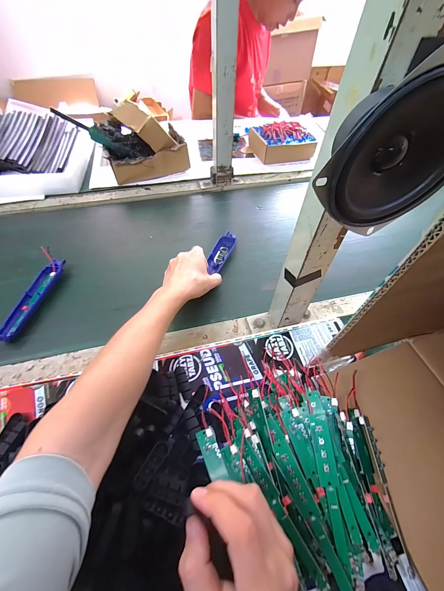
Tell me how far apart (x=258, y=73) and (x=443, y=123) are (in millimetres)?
1147

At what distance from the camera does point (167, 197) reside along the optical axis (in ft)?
2.26

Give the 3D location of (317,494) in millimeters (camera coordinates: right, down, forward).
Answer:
(100, 207, 268)

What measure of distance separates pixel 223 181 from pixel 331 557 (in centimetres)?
71.4

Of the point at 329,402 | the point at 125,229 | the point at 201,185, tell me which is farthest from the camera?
the point at 201,185

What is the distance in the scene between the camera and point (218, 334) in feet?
1.41

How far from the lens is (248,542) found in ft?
0.56

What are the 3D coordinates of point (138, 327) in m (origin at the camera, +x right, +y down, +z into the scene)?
(-0.094, 0.037, 0.291)

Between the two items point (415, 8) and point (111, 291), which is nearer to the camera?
point (415, 8)

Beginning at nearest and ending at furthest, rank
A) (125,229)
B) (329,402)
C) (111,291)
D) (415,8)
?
(415,8) → (329,402) → (111,291) → (125,229)

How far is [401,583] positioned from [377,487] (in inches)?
3.01

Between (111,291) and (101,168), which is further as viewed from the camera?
(101,168)

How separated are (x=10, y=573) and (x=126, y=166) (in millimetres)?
704

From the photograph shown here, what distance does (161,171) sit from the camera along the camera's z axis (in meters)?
0.68

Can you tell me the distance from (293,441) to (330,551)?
9.3 cm

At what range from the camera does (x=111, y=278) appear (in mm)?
485

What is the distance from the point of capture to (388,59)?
159mm

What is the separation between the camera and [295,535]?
251 mm

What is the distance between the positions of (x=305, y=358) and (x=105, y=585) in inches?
12.80

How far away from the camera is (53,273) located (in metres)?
0.48

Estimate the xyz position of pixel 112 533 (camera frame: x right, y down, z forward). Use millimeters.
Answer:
(-104, 227, 245)

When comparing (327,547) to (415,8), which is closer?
(415,8)

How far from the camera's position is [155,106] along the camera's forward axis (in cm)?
192.1
